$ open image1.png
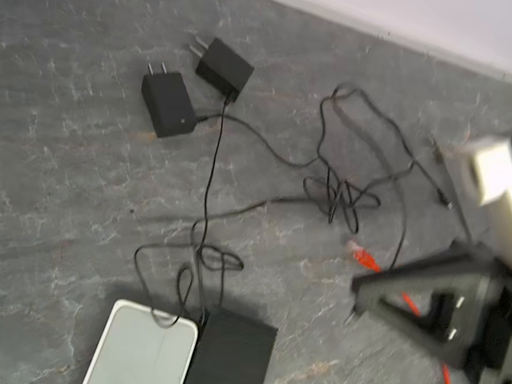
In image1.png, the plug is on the left.
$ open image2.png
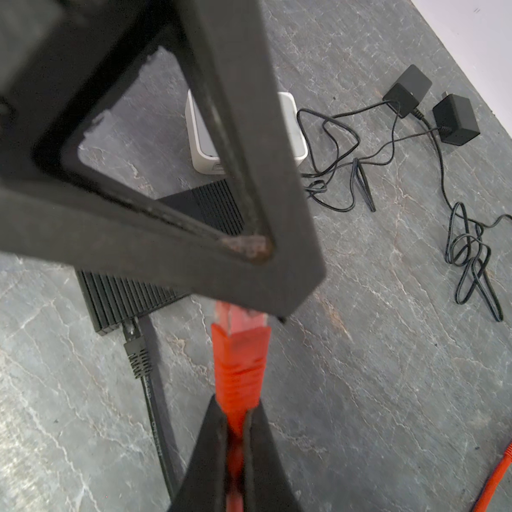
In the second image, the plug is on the right.
